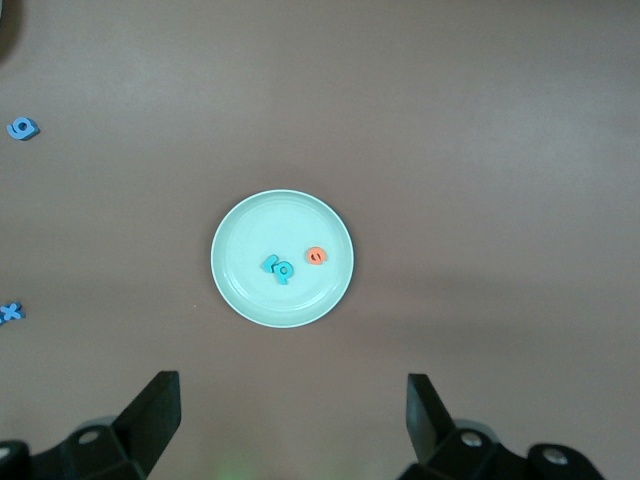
The blue plate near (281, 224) sits 16 inches from the gripper's fingertips.
